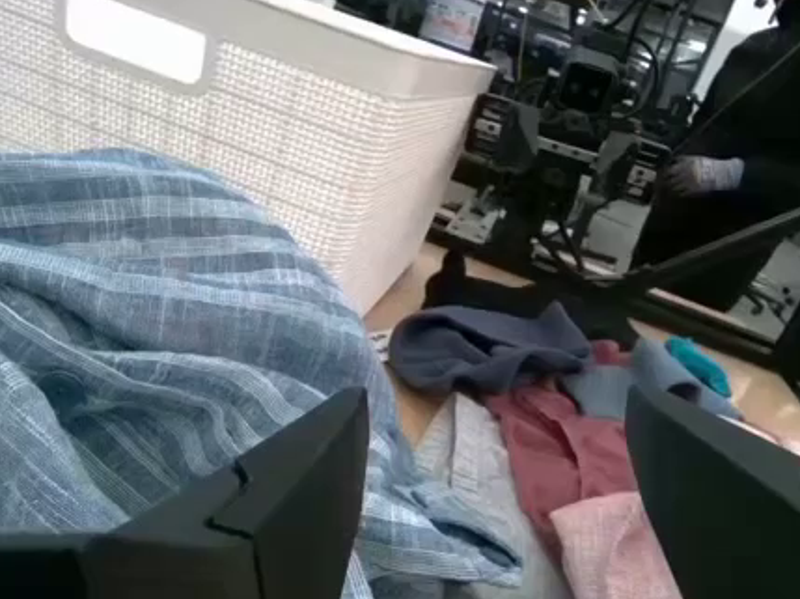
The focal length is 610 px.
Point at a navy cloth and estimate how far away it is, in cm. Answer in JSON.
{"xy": [463, 349], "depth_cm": 45.2}
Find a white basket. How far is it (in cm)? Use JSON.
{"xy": [232, 79], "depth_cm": 30.9}
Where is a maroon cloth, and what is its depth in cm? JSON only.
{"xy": [567, 446], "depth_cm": 39.9}
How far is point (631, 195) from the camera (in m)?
0.558
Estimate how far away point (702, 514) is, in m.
0.081
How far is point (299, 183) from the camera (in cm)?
32.4
